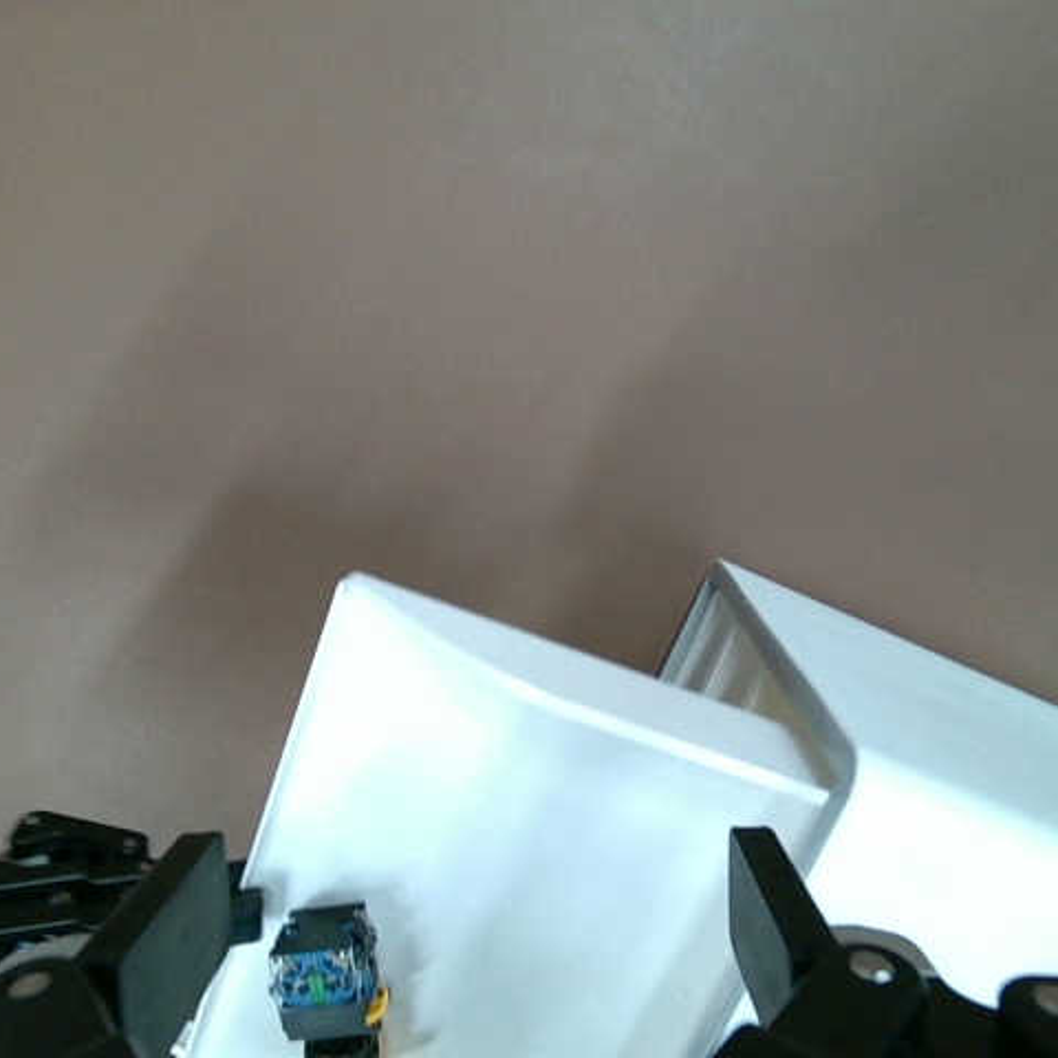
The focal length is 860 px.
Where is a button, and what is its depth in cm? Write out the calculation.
Location: (325, 981)
Endpoints: (272, 979), (380, 979)
Apparent span = 380 − 272 = 108 px
Real span ≈ 4.1 cm
Distance from the camera = focal length × real span ÷ apparent span = 860 × 4.1 ÷ 108 = 32.6 cm
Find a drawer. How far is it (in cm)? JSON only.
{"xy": [532, 772], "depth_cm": 32.0}
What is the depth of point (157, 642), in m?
0.56
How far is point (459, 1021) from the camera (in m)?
0.35
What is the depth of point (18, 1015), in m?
0.10
